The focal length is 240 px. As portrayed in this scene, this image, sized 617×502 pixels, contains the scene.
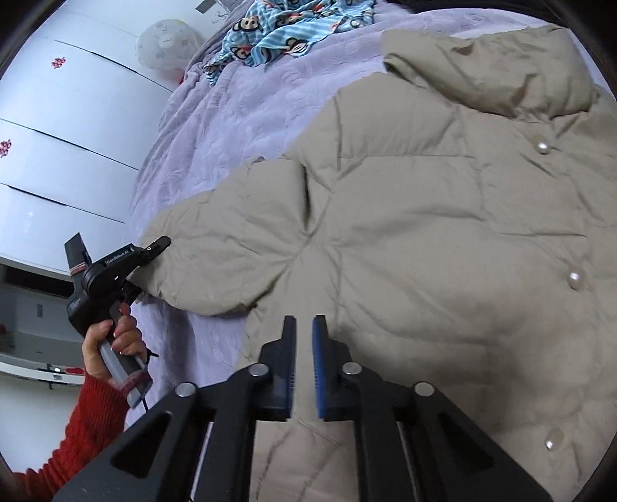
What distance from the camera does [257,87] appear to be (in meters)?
0.326

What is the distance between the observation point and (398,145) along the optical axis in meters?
0.152

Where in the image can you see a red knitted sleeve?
(77, 425)

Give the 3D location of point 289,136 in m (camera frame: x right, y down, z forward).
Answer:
(-0.018, -0.153, 0.255)

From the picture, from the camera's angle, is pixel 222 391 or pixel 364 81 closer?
pixel 222 391

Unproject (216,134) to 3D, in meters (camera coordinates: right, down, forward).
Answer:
(-0.170, -0.251, 0.389)

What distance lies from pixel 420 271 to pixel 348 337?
6.2 centimetres

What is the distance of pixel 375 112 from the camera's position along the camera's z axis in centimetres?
15.7

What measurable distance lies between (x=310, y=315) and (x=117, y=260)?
0.748 ft

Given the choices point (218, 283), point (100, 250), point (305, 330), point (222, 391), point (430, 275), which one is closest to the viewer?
point (222, 391)

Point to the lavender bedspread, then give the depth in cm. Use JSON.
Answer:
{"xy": [239, 116], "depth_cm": 35.2}

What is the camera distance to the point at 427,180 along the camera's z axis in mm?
139

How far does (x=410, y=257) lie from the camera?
0.137m

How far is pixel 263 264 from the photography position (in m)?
0.194

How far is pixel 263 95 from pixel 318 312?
0.355 meters

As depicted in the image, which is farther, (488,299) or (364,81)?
(364,81)

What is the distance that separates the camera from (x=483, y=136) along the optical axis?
117 millimetres

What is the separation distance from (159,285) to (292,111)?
28.1 cm

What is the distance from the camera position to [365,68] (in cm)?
20.8
